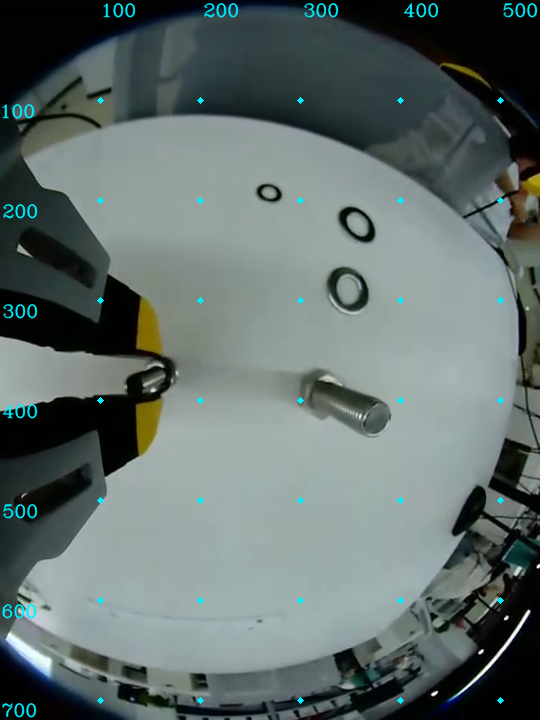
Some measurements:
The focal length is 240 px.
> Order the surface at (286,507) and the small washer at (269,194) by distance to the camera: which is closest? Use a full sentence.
Between the small washer at (269,194) and the surface at (286,507), the nearer to the camera turns out to be the small washer at (269,194).
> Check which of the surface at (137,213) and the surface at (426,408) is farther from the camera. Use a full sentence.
Given the surface at (137,213) and the surface at (426,408), the farther one from the lens is the surface at (426,408).
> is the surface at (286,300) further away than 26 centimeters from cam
no
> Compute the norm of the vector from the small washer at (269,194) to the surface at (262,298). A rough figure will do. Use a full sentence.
The small washer at (269,194) and the surface at (262,298) are 9 centimeters apart.
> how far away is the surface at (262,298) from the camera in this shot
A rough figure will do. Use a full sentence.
Relative to the camera, the surface at (262,298) sits at a depth of 15 centimeters.
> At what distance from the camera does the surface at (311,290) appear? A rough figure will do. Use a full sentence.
Seen from the camera, the surface at (311,290) lies at a depth of 16 centimeters.
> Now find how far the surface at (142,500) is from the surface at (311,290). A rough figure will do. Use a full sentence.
Measured in 3D, the distance from the surface at (311,290) to the surface at (142,500) is 20 centimeters.
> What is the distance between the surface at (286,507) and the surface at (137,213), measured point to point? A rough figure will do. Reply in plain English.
Straight-line distance, the surface at (286,507) to the surface at (137,213): 25 centimeters.
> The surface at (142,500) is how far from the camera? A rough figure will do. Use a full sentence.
Seen from the camera, the surface at (142,500) lies at a depth of 15 centimeters.
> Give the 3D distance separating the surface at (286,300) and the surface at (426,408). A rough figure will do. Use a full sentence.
The segment joining the surface at (286,300) and the surface at (426,408) has a length of 18 centimeters.
